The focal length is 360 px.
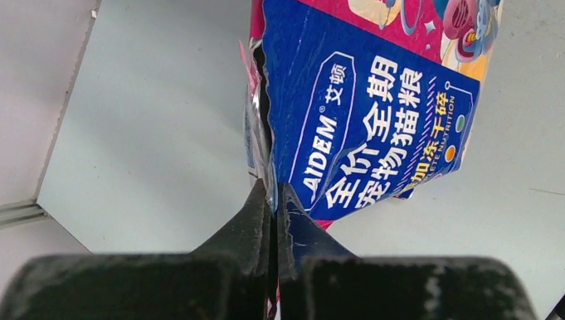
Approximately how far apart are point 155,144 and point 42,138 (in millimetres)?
251

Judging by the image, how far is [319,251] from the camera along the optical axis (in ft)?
0.264

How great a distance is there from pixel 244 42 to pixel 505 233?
1.207 feet

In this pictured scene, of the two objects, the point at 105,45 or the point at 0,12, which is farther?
the point at 105,45

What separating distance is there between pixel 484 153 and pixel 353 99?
0.879 ft

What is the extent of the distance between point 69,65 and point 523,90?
649 mm

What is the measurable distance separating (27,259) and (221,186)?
371 millimetres

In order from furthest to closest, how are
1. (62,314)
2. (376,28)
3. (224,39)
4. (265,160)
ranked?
(224,39) > (376,28) > (265,160) > (62,314)

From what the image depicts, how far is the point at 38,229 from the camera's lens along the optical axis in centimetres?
65.0

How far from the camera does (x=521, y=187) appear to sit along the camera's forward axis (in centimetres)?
35.0

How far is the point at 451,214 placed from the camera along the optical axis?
0.377 meters

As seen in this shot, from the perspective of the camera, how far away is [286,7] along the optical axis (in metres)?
0.122

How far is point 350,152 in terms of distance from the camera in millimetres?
168

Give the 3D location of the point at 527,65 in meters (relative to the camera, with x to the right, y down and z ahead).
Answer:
(0.237, -0.092, 0.340)

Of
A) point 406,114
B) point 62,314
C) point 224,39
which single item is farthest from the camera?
point 224,39

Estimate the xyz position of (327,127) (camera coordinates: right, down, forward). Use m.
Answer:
(0.019, -0.014, 0.153)

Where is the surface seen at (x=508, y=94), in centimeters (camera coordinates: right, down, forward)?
(22.3, -6.5, 34.7)

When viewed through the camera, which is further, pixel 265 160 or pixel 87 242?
pixel 87 242

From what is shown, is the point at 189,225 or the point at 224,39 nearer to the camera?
the point at 224,39

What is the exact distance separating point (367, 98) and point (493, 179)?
267mm

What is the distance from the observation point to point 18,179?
2.039 ft

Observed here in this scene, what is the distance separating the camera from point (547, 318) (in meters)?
0.351

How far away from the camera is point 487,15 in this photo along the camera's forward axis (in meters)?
0.214
